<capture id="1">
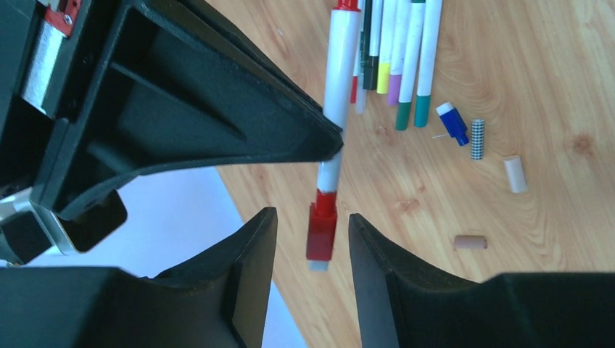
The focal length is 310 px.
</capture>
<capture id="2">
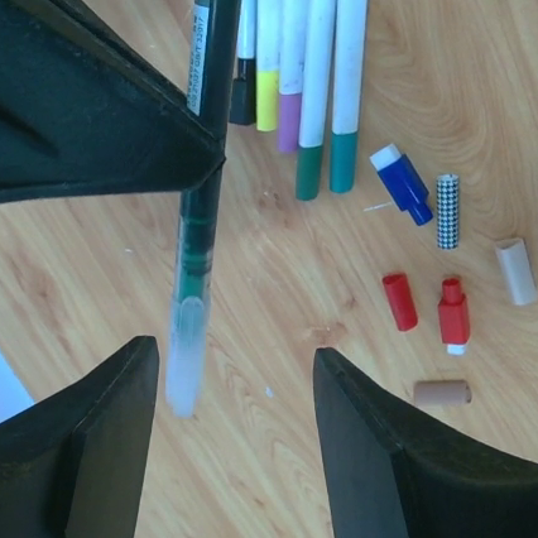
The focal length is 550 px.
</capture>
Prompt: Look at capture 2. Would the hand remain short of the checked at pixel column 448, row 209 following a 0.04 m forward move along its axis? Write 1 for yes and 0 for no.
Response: 1

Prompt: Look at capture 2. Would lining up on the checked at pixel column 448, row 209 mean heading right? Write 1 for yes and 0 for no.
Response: 1

